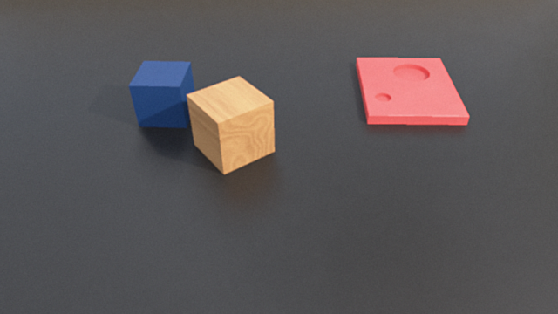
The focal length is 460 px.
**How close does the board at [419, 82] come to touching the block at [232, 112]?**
~104 millimetres

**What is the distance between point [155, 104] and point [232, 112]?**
~102 millimetres

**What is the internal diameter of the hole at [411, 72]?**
~41 millimetres

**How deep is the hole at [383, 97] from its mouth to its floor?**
~4 millimetres

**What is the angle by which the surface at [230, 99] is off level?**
~0°

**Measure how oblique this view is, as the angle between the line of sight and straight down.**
~51°

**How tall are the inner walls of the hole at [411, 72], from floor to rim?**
~6 millimetres

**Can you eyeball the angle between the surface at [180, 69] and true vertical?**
~90°

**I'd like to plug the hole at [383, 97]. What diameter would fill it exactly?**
~17 millimetres

